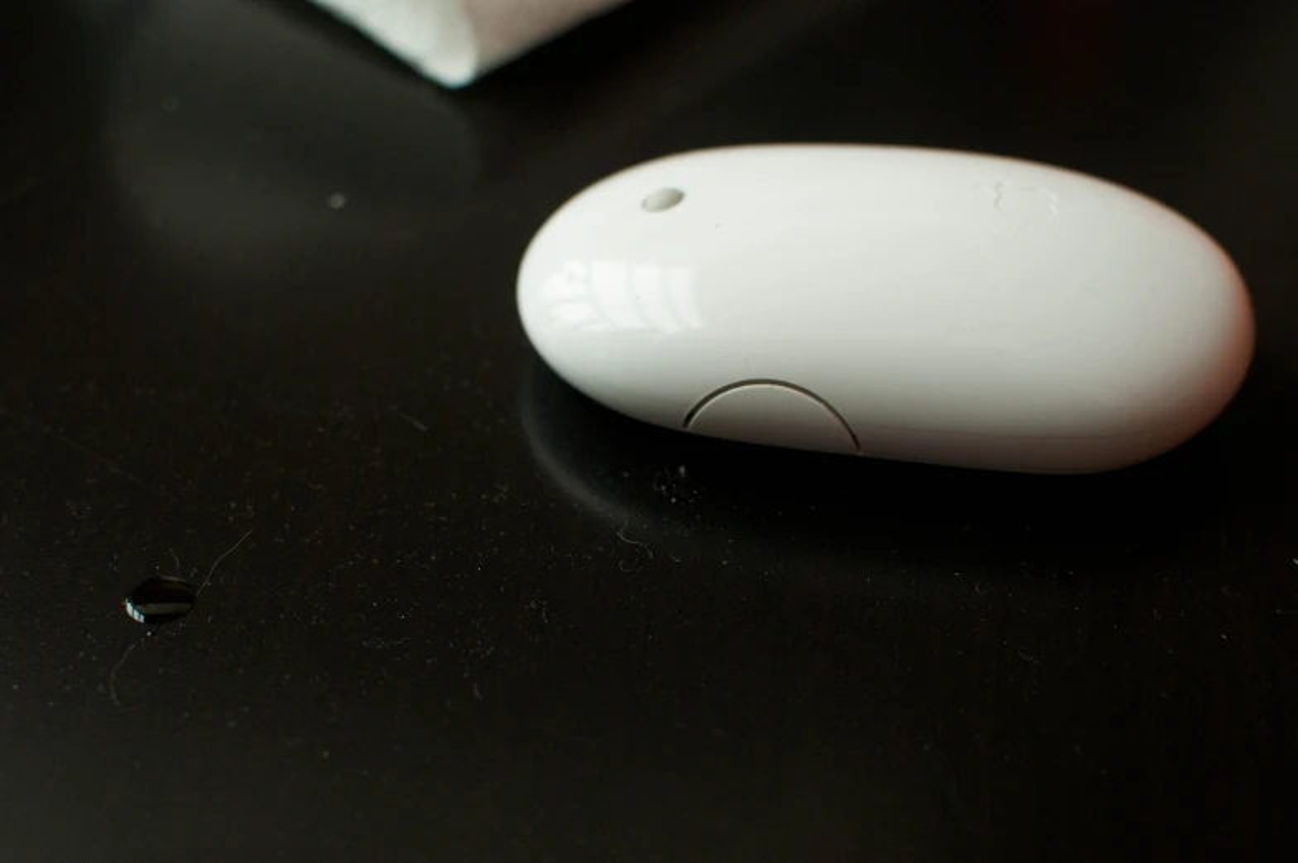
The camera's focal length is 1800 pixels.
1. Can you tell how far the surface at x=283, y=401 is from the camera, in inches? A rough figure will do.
11 in
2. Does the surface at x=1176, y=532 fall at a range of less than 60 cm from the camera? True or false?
true
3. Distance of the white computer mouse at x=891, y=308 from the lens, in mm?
252 mm
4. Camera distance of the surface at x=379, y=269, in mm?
315 mm
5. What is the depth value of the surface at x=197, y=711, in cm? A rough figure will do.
25 cm
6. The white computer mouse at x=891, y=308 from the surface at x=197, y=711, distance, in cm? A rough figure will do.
11 cm
